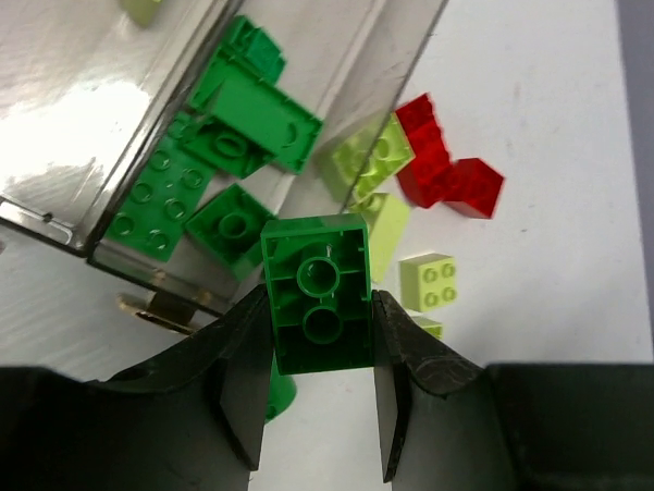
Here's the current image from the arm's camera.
Along the camera's depth axis, the green lego at pixel (316, 256) relative to the green brick at pixel (229, 224) is closer.
Increasing the gripper's distance from the green brick at pixel (229, 224) requires a lateral move to the right.
